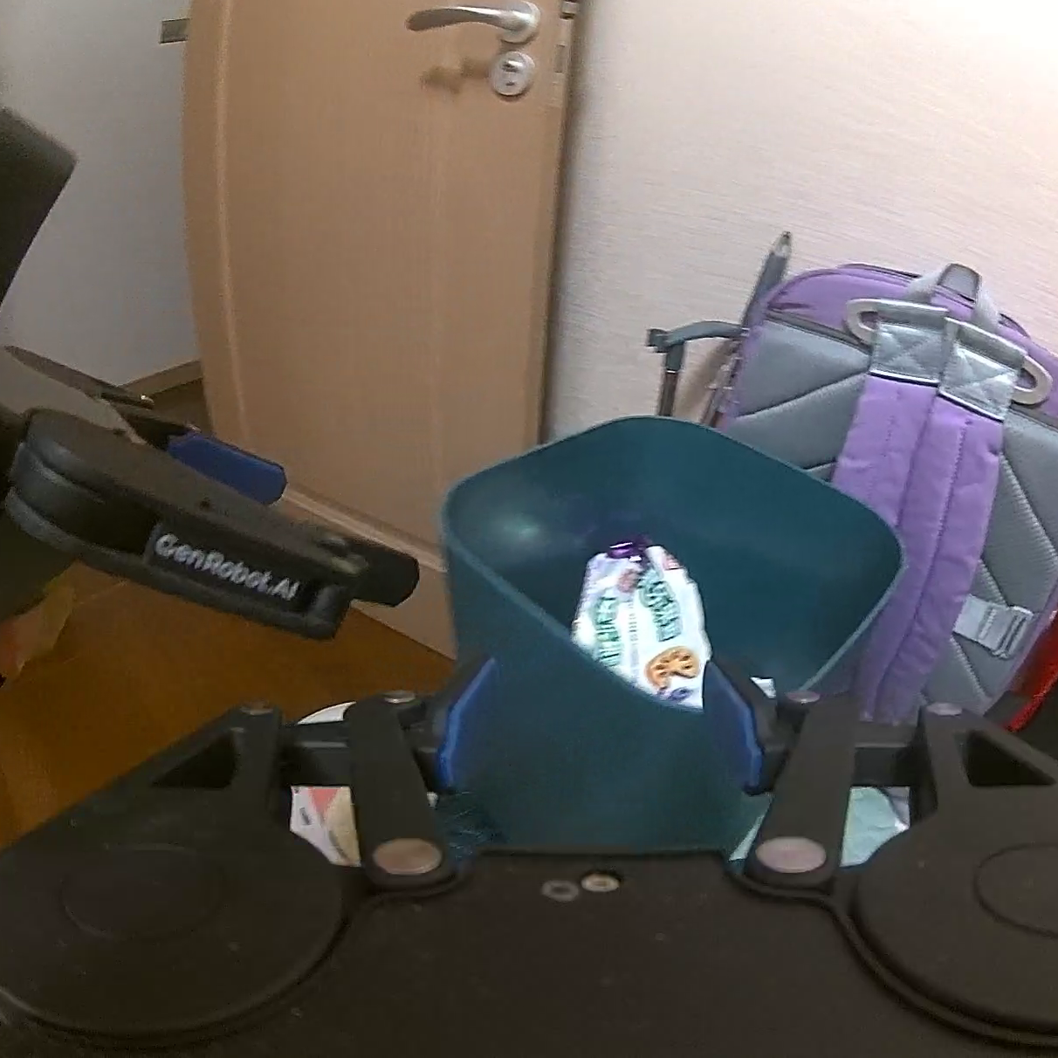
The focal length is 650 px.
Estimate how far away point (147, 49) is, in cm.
129.8
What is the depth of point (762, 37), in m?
0.52
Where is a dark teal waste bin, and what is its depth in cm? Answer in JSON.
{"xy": [573, 756], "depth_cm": 31.1}
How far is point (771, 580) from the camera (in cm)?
46.4
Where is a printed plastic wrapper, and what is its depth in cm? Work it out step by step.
Location: (637, 618)
Opposite edges: (579, 602), (705, 634)
Apparent size = sqrt((705 - 579)**2 + (634 - 602)**2) = 130 px
Physical size ~ 9.4 cm
Depth = focal length * physical size / apparent size = 650 * 9.4 / 130 = 47.0 cm
